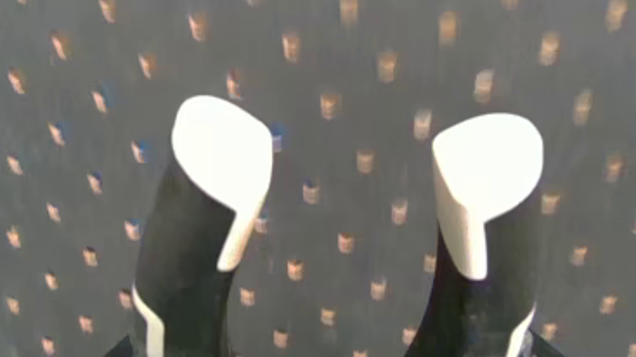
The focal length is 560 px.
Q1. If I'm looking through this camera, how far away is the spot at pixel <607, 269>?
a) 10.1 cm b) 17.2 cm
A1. b)

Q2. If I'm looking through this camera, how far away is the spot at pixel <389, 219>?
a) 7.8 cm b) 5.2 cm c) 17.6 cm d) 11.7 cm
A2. c)

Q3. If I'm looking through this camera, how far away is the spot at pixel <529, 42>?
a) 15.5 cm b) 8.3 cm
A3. a)

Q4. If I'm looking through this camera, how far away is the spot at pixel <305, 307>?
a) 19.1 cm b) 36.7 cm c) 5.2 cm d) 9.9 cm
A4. a)

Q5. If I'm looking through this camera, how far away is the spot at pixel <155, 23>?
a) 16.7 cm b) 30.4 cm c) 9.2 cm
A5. a)

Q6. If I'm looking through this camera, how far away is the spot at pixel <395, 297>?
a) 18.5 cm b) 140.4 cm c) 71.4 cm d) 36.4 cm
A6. a)

